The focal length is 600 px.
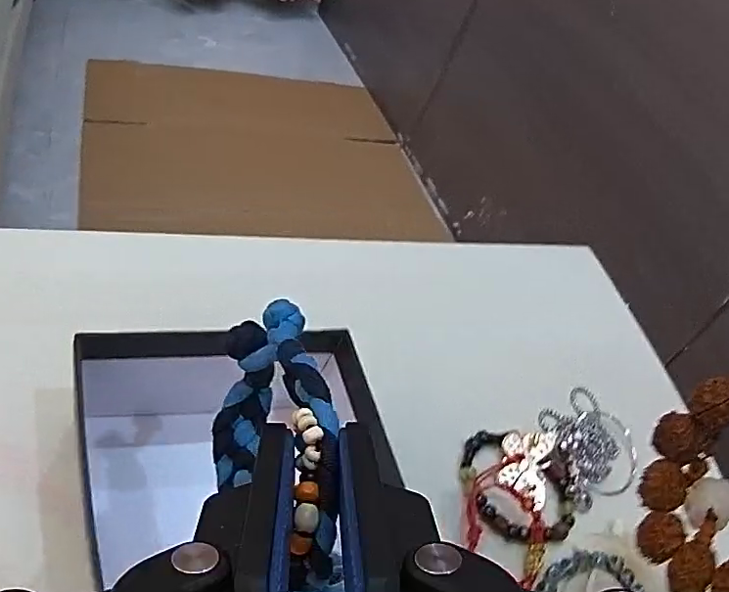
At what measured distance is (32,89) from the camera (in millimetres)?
1007

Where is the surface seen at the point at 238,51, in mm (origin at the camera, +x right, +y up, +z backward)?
(-298, 593, -1351)

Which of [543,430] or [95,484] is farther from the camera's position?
[543,430]

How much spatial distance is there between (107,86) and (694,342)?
1.135m

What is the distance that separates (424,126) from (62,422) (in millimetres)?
1116

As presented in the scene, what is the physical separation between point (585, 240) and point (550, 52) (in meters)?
0.315

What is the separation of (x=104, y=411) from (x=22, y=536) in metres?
0.061

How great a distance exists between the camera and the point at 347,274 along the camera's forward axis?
1.098ft

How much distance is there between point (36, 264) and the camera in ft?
0.845

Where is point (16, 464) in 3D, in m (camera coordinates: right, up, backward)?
(-0.132, -0.066, -0.197)

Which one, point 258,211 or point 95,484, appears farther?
point 258,211

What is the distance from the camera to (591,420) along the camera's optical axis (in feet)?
1.077

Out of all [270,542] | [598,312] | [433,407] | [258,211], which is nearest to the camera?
[270,542]

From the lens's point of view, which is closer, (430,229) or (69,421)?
(69,421)

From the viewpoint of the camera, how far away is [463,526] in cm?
25.8

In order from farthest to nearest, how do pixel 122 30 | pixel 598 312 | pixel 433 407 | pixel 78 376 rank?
pixel 122 30, pixel 598 312, pixel 433 407, pixel 78 376

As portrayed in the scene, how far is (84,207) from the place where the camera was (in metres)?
0.870

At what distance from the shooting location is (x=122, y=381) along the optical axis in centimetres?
20.6

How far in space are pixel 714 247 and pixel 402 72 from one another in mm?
837

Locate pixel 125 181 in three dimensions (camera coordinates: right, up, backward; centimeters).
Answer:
(-39.6, 19.2, -93.8)

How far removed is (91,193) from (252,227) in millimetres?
274

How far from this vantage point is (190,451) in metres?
0.231

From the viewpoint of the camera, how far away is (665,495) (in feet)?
0.533
